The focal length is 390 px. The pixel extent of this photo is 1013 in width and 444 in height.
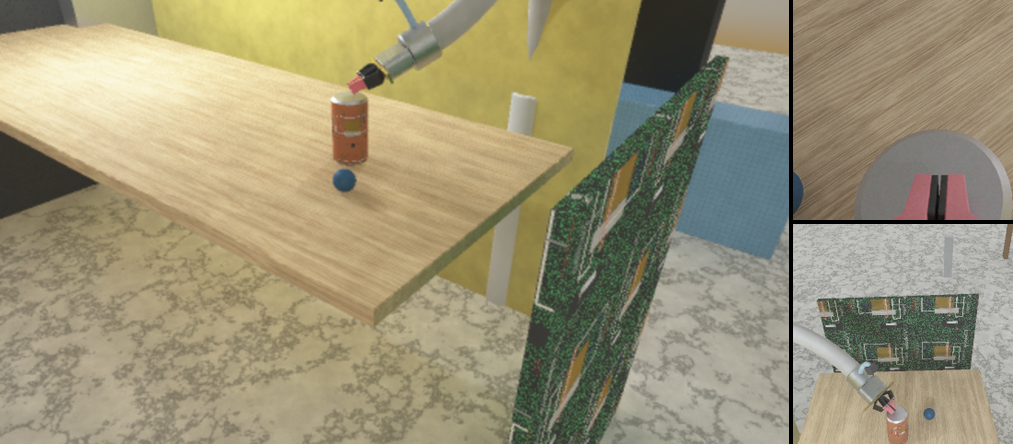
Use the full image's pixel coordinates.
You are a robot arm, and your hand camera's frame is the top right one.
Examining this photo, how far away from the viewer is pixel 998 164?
0.546ft

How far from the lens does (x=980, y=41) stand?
0.350 metres

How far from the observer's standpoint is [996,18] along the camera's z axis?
1.181 ft

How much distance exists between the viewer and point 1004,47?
342mm

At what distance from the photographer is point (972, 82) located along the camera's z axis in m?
0.330

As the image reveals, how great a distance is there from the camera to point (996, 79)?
327 millimetres
